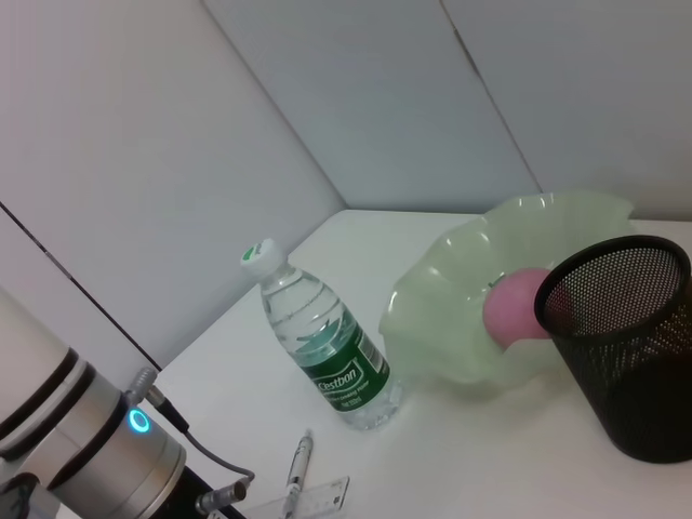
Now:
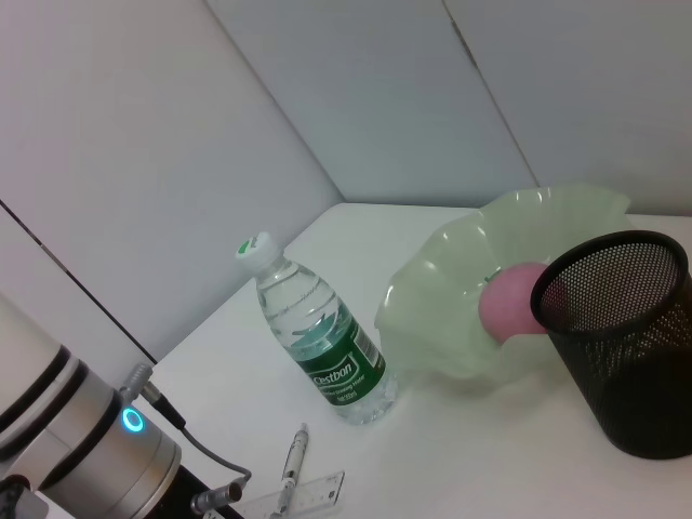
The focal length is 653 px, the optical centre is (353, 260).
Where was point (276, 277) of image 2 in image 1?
[280, 283]
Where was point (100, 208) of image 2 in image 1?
[104, 215]
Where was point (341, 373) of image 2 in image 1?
[345, 379]
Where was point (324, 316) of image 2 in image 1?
[329, 322]
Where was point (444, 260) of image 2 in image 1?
[448, 265]
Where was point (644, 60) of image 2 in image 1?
[646, 66]
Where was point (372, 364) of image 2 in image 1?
[376, 370]
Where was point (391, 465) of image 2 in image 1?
[396, 470]
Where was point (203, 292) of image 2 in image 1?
[207, 299]
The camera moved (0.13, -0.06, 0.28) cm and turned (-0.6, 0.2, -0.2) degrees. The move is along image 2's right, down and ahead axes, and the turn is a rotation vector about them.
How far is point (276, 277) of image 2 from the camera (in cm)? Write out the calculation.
In image 1: (280, 283)
Lens distortion: small
With the camera's turn undone = (280, 283) rotated by (0.6, -0.2, 0.2) degrees = (278, 276)
Shift in x = 278 - 276 = 2 px, too small to triangulate
Depth by eye ~ 49.4 cm
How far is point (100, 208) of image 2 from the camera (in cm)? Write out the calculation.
In image 1: (104, 215)
Lens distortion: small
With the camera's turn undone = (104, 215) rotated by (0.6, -0.2, 0.2) degrees = (101, 207)
Shift in x = 101 - 100 = 1 px, too small to triangulate
Depth by eye ~ 86.8 cm
